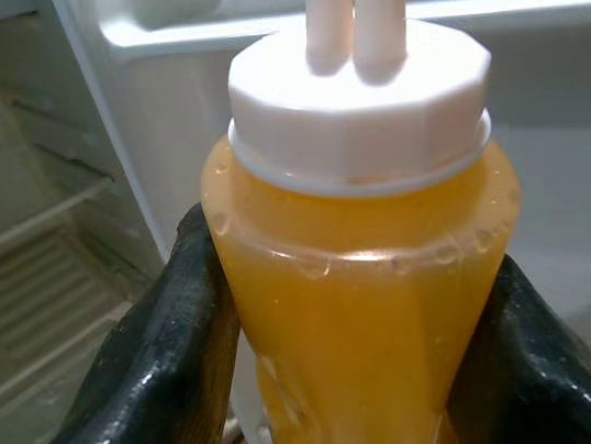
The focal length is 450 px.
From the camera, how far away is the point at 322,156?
55 mm

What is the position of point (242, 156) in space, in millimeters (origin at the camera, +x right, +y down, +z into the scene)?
(-8, -9, 61)

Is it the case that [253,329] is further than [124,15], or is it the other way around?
[124,15]

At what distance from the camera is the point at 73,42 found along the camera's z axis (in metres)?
0.238

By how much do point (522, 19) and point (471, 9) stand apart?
1.9 centimetres

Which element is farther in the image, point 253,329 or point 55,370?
point 55,370

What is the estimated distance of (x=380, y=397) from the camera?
0.223 feet

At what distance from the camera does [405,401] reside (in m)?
0.069

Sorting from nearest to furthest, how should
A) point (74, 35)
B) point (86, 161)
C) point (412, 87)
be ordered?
1. point (412, 87)
2. point (74, 35)
3. point (86, 161)

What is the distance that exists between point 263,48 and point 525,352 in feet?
0.187

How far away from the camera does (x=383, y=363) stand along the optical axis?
0.064 meters

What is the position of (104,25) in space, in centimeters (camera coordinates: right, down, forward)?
(-10.5, -10.8, 23.6)

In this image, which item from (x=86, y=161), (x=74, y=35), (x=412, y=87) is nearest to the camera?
(x=412, y=87)

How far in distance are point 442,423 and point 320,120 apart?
0.058 metres

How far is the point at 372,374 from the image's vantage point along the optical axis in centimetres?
6.5

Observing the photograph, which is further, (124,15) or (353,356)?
(124,15)

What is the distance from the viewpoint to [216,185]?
0.065 meters

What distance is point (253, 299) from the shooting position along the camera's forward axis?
0.212ft

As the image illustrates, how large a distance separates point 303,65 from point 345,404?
52 mm

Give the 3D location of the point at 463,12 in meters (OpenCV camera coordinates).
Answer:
(0.066, -0.082, 0.167)

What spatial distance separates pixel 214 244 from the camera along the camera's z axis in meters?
0.071

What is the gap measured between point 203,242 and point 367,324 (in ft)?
0.094
